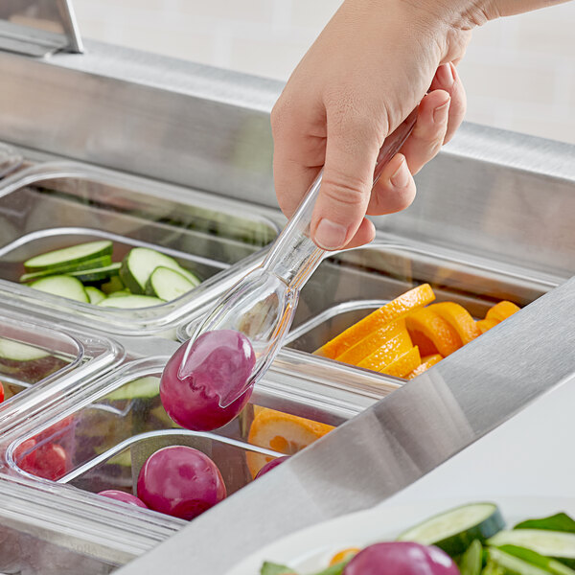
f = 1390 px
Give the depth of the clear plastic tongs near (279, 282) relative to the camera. 61.5 centimeters, roughly.
